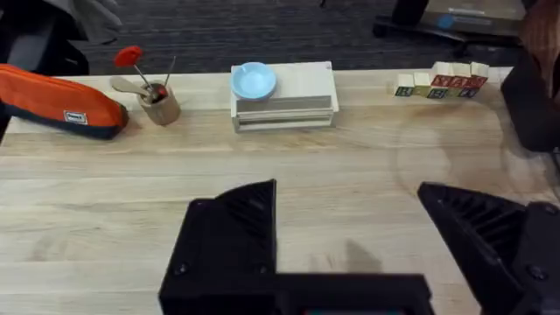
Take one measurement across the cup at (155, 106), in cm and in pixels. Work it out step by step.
Actual size: about 5.8 cm
Edges: (146, 113), (172, 94)
Apparent size = sqrt((172 - 146)^2 + (113 - 94)^2) = 32 px
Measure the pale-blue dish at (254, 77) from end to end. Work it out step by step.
Actual size: about 7.8 cm
Edges: (231, 81), (276, 81)
Apparent size = 276 - 231 = 45 px
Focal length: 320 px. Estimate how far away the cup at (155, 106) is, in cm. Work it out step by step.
Distance = focal length * actual size / apparent size = 320 * 5.8 / 32 = 58.0 cm
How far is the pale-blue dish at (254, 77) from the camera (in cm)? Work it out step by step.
Distance = focal length * actual size / apparent size = 320 * 7.8 / 45 = 55.5 cm
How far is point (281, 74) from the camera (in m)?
0.581
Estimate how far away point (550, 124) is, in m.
0.474
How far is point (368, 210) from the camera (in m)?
0.523
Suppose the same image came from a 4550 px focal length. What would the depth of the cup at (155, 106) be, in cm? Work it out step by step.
Distance = focal length * actual size / apparent size = 4550 * 5.8 / 32 = 824.7 cm
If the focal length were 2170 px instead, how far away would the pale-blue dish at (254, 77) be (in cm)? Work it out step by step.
Distance = focal length * actual size / apparent size = 2170 * 7.8 / 45 = 376.1 cm
